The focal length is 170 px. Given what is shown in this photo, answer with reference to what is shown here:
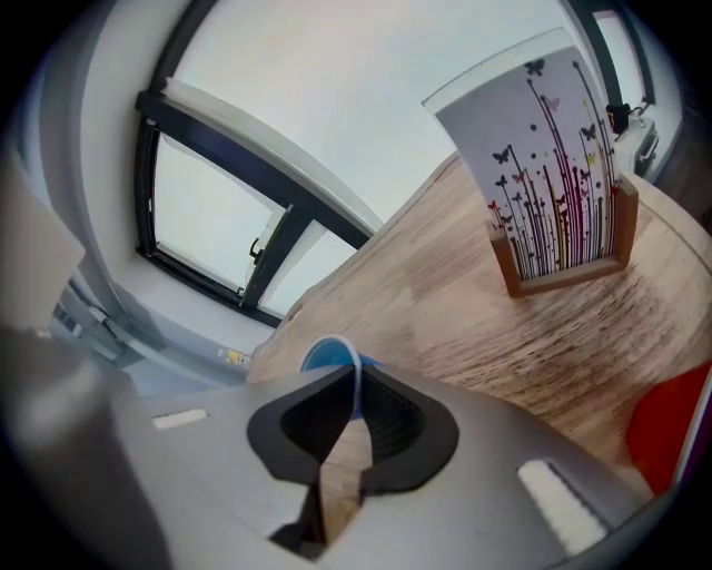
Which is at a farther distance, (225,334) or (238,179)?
(225,334)

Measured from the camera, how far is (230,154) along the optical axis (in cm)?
38.4

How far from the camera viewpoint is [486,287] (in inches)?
5.19

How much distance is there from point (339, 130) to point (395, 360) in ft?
2.174

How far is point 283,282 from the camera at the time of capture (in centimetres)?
91.4

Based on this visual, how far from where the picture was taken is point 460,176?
0.226 m

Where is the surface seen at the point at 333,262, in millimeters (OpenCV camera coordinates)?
(-131, -99, 831)

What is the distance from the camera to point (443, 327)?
0.488 ft

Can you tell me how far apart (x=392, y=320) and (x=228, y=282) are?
3.862 ft

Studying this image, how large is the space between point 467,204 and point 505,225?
13.7 centimetres

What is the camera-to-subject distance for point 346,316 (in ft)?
0.951

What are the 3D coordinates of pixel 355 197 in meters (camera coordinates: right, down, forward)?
(-0.015, -0.337, 0.629)

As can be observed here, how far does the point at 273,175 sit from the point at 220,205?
14.75 inches

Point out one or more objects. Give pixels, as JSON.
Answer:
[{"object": "butterfly-printed holder", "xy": [540, 167]}]

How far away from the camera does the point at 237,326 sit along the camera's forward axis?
3.074ft

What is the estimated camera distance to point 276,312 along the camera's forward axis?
1141 millimetres

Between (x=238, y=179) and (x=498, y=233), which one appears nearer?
(x=498, y=233)

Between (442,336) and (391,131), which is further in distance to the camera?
(391,131)
